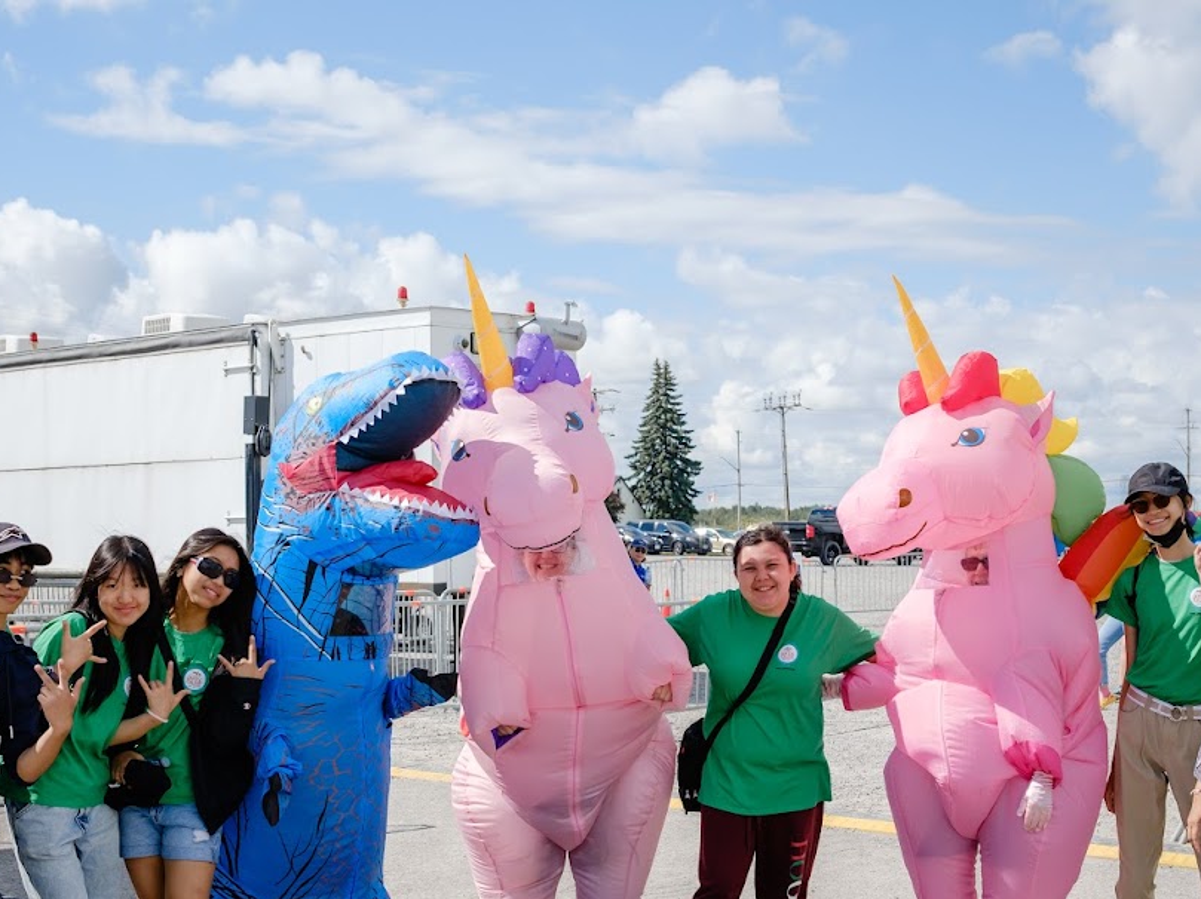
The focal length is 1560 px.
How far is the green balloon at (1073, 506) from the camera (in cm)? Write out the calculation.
Opposite edges: (1061, 454), (1066, 546)
Physical span ≈ 31.9 cm
Span in the image = √((1066 - 1061)² + (546 - 454)²) = 92 px
Distance from the camera = focal length × physical span / span in the image = 1560 × 31.9 / 92 = 540.9 cm
